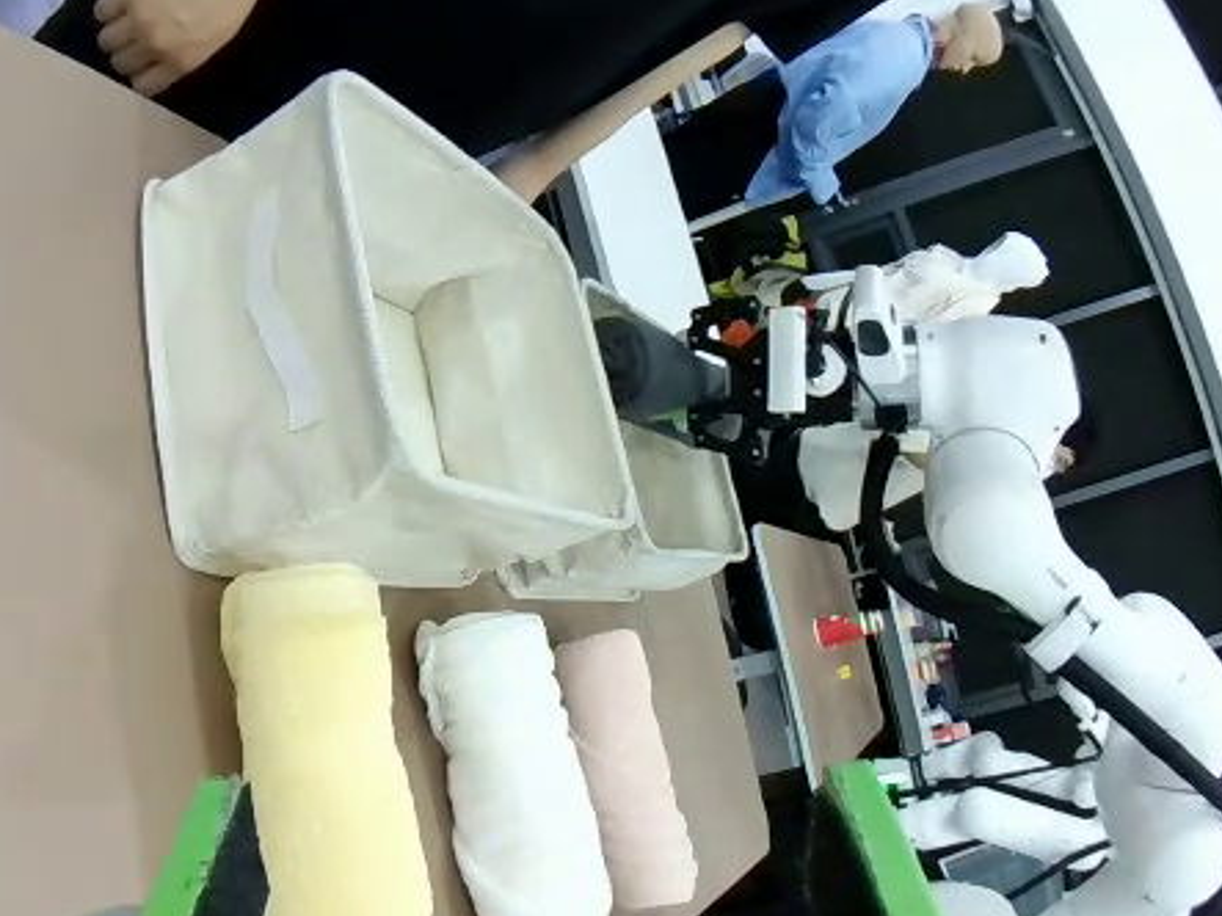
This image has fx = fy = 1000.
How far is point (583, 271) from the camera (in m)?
1.327
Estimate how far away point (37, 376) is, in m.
0.406
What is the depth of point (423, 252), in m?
0.630
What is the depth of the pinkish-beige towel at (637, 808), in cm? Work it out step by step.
Real span ≈ 21.1 cm
Endpoints: (594, 635), (661, 902)
Span in the image = sqrt((661 - 594)^2 + (902 - 635)^2) = 275 px
Distance = focal length * real span / span in the image = 1000 * 21.1 / 275 = 76.7 cm
